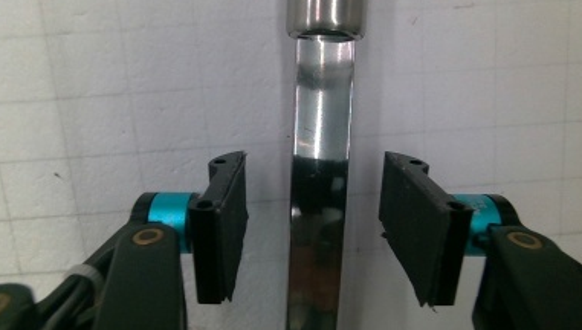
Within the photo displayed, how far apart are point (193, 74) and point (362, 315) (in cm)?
10.5

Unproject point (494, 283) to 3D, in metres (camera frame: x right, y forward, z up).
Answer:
(0.040, 0.066, -0.023)

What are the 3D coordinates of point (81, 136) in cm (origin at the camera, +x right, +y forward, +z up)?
(-7.0, 10.8, 0.9)

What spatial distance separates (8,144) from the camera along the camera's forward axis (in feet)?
0.354

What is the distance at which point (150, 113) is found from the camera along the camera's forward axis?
10.8 cm

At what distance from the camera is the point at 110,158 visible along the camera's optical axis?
0.361 feet

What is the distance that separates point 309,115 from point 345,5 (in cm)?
3.1

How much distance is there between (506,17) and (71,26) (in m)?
0.140

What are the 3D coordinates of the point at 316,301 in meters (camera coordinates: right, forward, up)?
(0.008, 0.106, -0.043)

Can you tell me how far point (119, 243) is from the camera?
62 mm

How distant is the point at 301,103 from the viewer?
0.317ft

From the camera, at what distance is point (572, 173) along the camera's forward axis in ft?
0.386

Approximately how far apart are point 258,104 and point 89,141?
0.191 ft

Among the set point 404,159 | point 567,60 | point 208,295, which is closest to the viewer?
point 208,295

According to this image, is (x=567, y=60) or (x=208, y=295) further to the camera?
(x=567, y=60)

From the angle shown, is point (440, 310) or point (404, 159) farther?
point (440, 310)

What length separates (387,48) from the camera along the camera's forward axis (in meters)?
0.108

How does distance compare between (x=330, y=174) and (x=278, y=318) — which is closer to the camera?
(x=330, y=174)

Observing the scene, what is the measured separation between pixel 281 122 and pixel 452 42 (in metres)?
0.062

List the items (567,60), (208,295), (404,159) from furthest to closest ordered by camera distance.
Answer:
(567,60) > (404,159) > (208,295)

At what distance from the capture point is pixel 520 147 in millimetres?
115

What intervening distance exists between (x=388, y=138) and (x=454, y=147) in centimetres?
2.3

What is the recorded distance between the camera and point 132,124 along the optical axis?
0.108m
